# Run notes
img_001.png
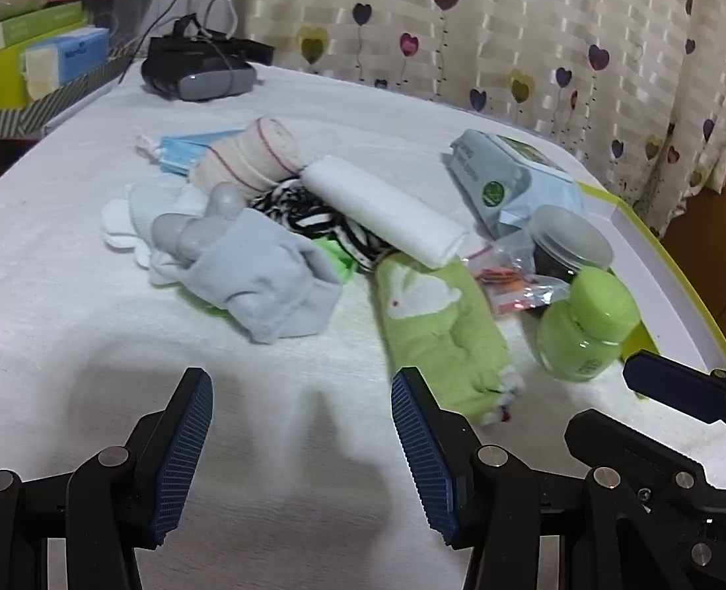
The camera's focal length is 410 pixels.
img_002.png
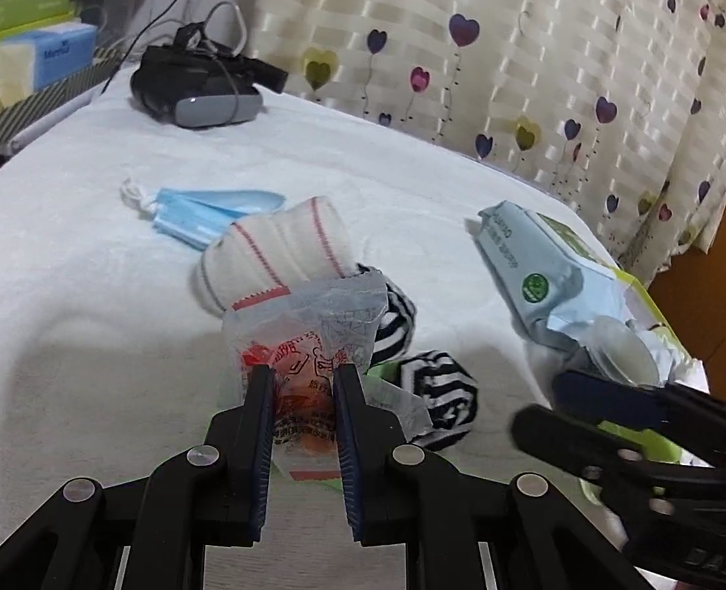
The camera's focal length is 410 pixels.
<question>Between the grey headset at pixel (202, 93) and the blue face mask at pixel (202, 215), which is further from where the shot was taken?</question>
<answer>The grey headset, I'd say.</answer>
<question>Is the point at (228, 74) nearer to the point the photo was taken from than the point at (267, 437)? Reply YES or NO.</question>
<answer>NO</answer>
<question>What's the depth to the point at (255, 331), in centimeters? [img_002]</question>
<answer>Somewhere near 12.3 centimetres.</answer>
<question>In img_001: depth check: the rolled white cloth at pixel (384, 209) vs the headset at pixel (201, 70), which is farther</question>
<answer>The headset is the more distant one.</answer>
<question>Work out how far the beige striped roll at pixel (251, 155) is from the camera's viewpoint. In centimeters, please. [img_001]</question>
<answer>Depth: 23.1 centimetres.</answer>
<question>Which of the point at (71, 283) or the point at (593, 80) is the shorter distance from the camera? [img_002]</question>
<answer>The point at (71, 283) is closer.</answer>
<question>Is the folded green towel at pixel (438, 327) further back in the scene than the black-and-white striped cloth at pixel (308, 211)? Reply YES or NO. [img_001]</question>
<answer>NO</answer>
